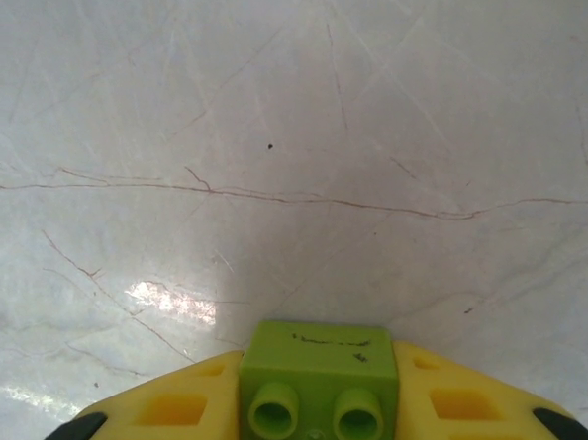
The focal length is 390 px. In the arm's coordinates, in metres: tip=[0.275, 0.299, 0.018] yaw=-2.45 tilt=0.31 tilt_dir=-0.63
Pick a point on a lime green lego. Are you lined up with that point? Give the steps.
Lime green lego: at (319, 384)
Going straight down, the gripper lands at: (315, 369)
Error right in the picture ~ 0.002 m
Error up in the picture ~ 0.006 m (as if seen from straight overhead; perspective puts the point's pixel below the landing spot)
Picture right, in the arm's axes = (cos(yaw), sin(yaw)) = (cos(-2.45), sin(-2.45)) = (-0.770, -0.638)
Picture up, in the arm's axes = (-sin(yaw), cos(yaw)) = (0.638, -0.770)
Move = error right * picture right + error up * picture up = 0.002 * (-0.770, -0.638) + 0.006 * (0.638, -0.770) = (0.002, -0.006) m
Target = tip + move = (0.275, 0.299) + (0.002, -0.006) = (0.277, 0.293) m
Length of the move = sqrt(0.002**2 + (-0.006)**2) = 0.006 m
Lined up (within 0.02 m)? 0.006 < 0.02, so yes
